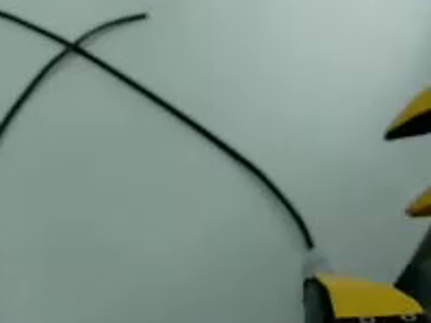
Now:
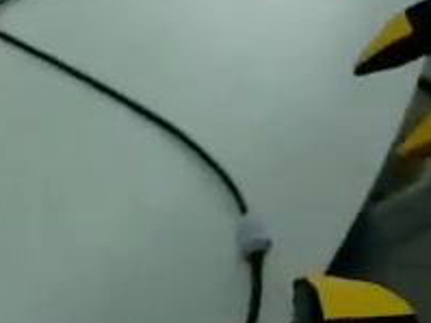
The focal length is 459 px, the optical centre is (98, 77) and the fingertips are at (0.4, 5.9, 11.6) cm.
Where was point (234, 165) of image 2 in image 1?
[304, 205]
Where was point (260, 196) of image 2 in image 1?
[325, 234]
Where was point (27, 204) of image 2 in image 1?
[115, 217]
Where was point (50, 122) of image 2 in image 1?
[141, 147]
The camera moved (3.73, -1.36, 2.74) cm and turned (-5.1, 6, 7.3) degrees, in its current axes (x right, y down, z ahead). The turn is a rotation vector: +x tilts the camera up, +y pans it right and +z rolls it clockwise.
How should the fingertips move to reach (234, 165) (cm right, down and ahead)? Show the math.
Match in image 1: (304, 205)
Lens distortion: too large to triangulate
Depth by eye ≈ 35.8 cm
Right of the camera ≈ 11.1 cm
Down from the camera ≈ 7.2 cm
Offset = (right, down, depth) - fingertips = (11.1, 7.2, 35.8) - (0.4, 5.9, 11.6) = (10.7, 1.3, 24.2) cm
Between the fingers? no
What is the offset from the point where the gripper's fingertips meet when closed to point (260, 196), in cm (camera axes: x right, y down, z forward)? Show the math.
Match in image 1: (325, 234)
Lens distortion: too large to triangulate
Depth by eye ≈ 33.5 cm
Right of the camera ≈ 12.7 cm
Down from the camera ≈ 9.3 cm
Offset = (right, down, depth) - fingertips = (12.7, 9.3, 33.5) - (0.4, 5.9, 11.6) = (12.3, 3.4, 21.9) cm
Between the fingers? no
